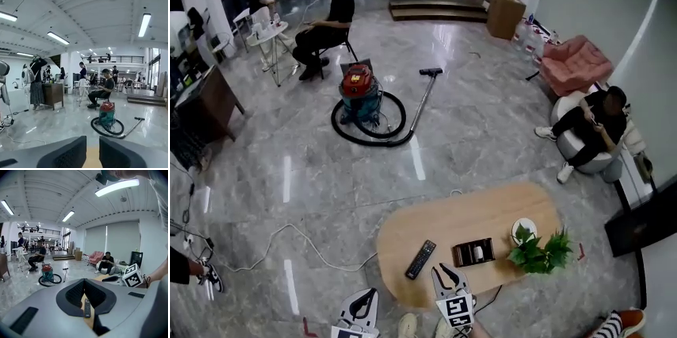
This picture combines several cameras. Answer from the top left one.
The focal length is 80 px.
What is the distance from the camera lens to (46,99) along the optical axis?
2.266 meters

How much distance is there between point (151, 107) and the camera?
2306 millimetres

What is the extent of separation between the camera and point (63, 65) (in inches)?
210.69

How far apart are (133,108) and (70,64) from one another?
4097 mm

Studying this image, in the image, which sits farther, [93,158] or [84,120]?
[84,120]

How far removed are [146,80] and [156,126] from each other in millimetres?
4616

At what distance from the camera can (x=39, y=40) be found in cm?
335.5

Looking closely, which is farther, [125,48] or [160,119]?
[125,48]

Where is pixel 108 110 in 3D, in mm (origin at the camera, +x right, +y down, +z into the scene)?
(429, 464, 1329)

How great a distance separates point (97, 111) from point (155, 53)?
18.740 feet

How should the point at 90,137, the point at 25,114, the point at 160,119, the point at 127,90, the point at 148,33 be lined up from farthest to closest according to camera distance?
the point at 127,90 > the point at 148,33 > the point at 25,114 > the point at 160,119 > the point at 90,137

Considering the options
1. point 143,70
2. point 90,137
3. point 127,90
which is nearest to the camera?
point 90,137

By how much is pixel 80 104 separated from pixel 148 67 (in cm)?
513.8

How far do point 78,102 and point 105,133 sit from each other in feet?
6.271

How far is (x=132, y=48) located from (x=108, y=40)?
7.566ft

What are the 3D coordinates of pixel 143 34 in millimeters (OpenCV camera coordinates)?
(1902, -1732, 2120)

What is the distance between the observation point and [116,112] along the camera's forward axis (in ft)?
6.662

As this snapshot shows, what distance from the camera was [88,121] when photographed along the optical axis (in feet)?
5.299

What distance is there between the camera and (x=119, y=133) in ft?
3.579

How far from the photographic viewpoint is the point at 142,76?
4.802 metres

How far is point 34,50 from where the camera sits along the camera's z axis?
15.870 ft

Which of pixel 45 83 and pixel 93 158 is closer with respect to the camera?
pixel 93 158

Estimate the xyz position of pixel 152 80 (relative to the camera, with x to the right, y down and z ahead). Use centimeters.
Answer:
(453.1, -42.7, 428.3)
